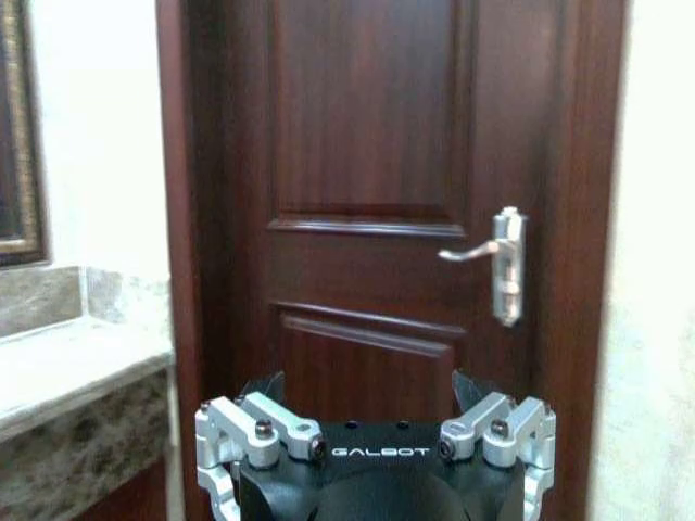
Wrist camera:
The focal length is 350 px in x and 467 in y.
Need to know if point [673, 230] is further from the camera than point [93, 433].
no
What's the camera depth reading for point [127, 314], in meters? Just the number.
0.908
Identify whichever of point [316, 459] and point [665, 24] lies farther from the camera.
point [665, 24]
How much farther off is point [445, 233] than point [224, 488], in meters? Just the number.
0.512
